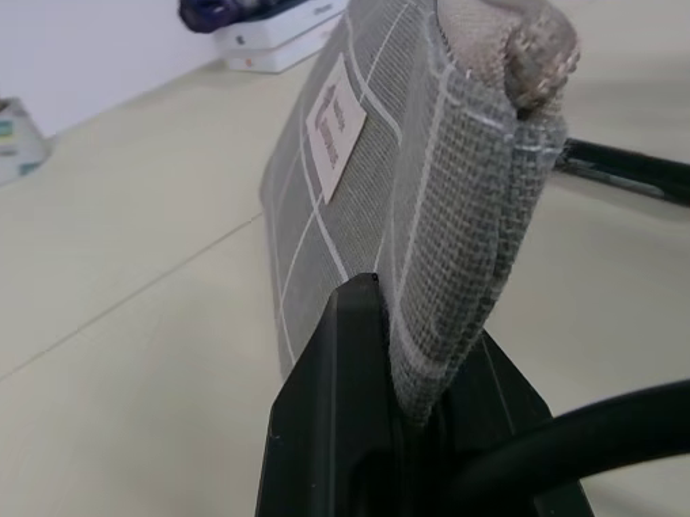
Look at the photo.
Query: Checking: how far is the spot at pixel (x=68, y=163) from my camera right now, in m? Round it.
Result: around 0.51 m
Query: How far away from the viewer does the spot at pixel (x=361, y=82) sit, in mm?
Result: around 143 mm
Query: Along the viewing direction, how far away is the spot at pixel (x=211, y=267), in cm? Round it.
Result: around 30 cm
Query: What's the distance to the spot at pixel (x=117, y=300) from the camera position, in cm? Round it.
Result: around 30 cm
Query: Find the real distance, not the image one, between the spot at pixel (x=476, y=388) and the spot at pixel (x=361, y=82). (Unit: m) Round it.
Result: around 0.10 m
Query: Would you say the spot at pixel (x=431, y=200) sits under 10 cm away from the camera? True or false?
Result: true
